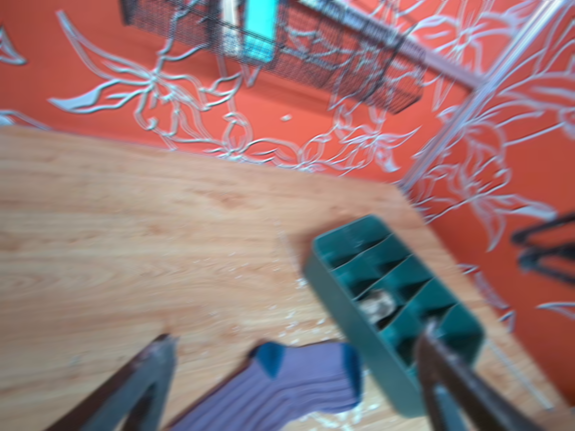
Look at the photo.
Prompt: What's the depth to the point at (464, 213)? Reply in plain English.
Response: The point at (464, 213) lies at roughly 31.2in from the camera.

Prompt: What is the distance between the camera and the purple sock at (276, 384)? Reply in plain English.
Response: The z-distance from the camera to the purple sock at (276, 384) is 13.8in.

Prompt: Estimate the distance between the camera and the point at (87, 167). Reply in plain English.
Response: The point at (87, 167) is at a depth of 19.2in.

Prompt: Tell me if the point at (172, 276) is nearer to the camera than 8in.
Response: no

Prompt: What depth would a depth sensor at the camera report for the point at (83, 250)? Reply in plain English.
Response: In camera coordinates, the point at (83, 250) has a depth of 15.1in.

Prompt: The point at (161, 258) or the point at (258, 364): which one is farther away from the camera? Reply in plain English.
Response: Of the point at (161, 258) and the point at (258, 364), the one farther from the camera is the point at (161, 258).

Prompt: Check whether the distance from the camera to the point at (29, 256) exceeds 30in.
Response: no

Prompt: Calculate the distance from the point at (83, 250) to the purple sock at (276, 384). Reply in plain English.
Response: The vector from the point at (83, 250) to the purple sock at (276, 384) has a length of 13.9in.

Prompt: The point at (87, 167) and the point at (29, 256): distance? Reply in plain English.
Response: The direct distance between the point at (87, 167) and the point at (29, 256) works out to 7.9in.

